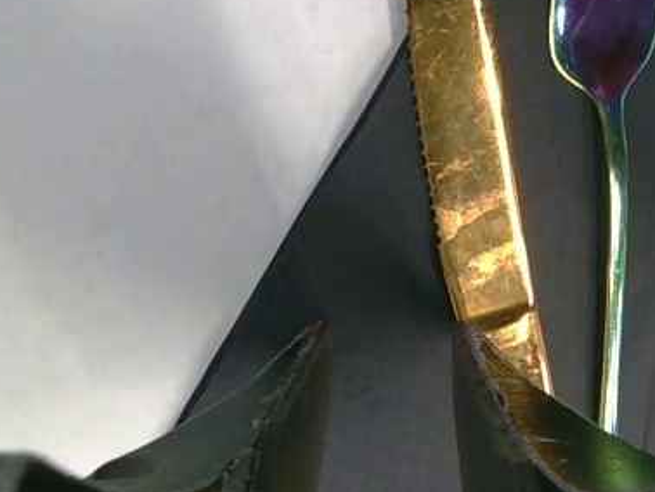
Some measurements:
Is point column 596, row 482 farther from the camera than point column 401, row 423, or is it the other way around?
a) point column 596, row 482
b) point column 401, row 423
Answer: b) point column 401, row 423
For point column 442, row 342 and point column 595, row 78, whose distance to the camera is larger?
a) point column 595, row 78
b) point column 442, row 342
Answer: b) point column 442, row 342
I want to know how far point column 364, row 433 is from the camera.
a) 17 cm
b) 9 cm
c) 32 cm
Answer: a) 17 cm
